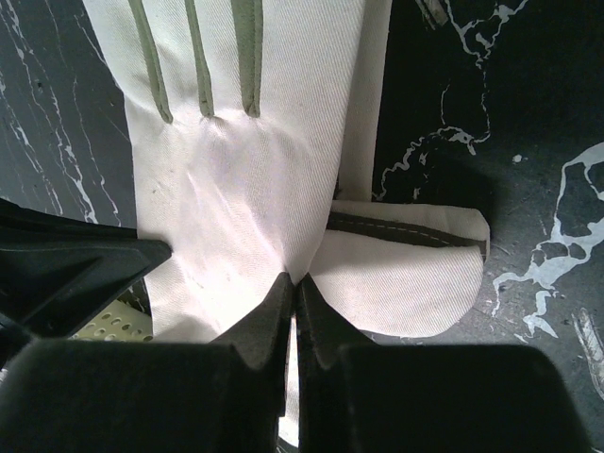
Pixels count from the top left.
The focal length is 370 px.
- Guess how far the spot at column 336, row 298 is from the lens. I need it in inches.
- approx. 6.2 in
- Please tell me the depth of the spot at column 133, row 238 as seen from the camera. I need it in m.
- approx. 0.212 m
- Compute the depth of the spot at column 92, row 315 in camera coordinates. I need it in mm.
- approx. 208 mm
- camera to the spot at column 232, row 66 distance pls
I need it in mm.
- approx. 133 mm
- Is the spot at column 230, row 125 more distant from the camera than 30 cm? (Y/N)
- N
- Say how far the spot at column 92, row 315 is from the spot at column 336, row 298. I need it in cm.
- approx. 14.4 cm
